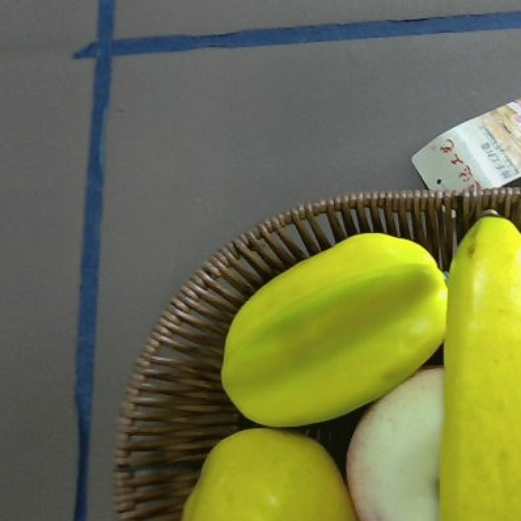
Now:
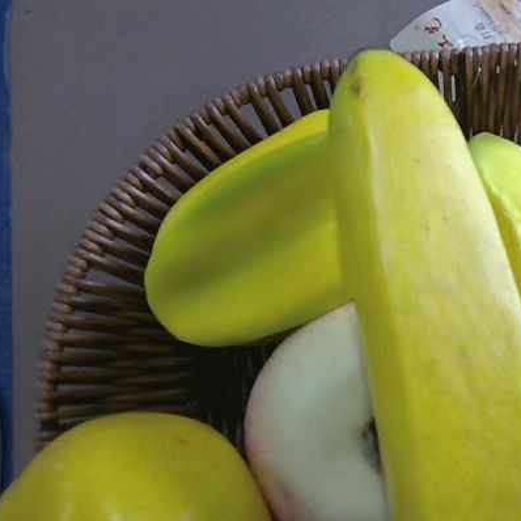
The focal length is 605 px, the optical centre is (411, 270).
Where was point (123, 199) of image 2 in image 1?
[189, 295]
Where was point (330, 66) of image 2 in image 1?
[356, 198]
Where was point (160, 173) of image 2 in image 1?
[219, 275]
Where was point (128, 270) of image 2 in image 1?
[190, 347]
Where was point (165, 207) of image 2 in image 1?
[223, 301]
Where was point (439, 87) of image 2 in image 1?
[441, 216]
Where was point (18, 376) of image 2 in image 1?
[97, 416]
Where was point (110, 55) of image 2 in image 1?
[184, 160]
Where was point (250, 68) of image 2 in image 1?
[295, 177]
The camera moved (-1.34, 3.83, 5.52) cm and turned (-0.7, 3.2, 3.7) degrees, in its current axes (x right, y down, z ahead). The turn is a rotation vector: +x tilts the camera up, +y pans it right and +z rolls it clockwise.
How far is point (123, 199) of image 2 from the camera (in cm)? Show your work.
Match in image 1: (189, 295)
Lens distortion: small
Corrected for the turn = (189, 295) rotated by (0.7, -3.2, -3.7) degrees = (152, 304)
Parallax in y = 304 - 199 = 105 px
Pixels from centre = 304 - 270 = 34 px
Depth = (focal length * move down - pixels from centre * move ahead) / parallax = (605 * 3.83 - 34 * 5.52) / 105 = (2317.15 - 187.68) / 105 = 2129.47 / 105 = 20.3 cm
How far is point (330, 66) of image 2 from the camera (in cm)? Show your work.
Match in image 1: (356, 198)
Lens distortion: small
Corrected for the turn = (356, 198) rotated by (0.7, -3.2, -3.7) degrees = (317, 195)
Parallax in y = 195 - 66 = 129 px
Pixels from centre = 195 - 270 = -75 px
Depth = (focal length * move down - pixels from centre * move ahead) / parallax = (605 * 3.83 - (-75) * 5.52) / 129 = (2317.15 - (-414)) / 129 = 2731.15 / 129 = 21.2 cm
